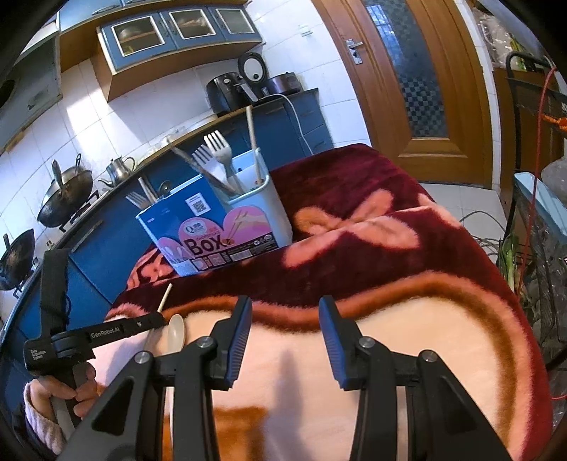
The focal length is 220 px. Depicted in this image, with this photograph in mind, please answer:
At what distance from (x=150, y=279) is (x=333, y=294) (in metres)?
0.369

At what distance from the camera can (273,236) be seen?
257mm

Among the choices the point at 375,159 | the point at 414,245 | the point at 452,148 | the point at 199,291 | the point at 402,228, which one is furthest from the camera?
the point at 452,148

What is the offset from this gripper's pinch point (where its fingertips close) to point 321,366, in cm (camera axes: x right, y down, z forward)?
(2.4, 4.6, 0.1)

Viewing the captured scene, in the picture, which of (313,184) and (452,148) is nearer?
(313,184)

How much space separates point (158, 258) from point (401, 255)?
0.421 m

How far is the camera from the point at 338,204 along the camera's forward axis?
290 mm

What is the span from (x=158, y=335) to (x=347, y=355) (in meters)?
0.237

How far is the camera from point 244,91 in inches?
38.05

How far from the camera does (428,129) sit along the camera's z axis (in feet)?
3.202

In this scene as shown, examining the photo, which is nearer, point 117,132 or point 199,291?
point 199,291

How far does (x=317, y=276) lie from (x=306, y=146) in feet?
3.987

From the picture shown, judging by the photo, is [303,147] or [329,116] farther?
[329,116]

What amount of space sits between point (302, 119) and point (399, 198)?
1.159m

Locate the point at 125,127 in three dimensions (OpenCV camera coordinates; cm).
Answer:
(-88.9, -66.1, 83.5)

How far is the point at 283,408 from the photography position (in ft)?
0.375

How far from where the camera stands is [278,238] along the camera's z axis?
260mm

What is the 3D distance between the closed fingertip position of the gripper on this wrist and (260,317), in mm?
67

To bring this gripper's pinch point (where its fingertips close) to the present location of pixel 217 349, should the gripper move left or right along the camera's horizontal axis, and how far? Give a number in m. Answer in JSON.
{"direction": "left", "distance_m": 0.028}

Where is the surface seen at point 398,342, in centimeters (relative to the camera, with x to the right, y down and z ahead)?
(7.6, 6.4, 11.9)

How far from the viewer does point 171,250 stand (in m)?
0.271

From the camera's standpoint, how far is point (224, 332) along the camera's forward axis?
87 mm

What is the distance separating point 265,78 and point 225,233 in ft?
5.233

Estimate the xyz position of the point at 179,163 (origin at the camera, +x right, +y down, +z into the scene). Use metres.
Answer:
(-0.386, -0.305, 0.693)

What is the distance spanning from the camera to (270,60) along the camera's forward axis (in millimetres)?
1175

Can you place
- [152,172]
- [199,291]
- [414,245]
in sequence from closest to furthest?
[414,245], [199,291], [152,172]

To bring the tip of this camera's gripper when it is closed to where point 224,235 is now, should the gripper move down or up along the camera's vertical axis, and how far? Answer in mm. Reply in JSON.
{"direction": "up", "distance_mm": 49}
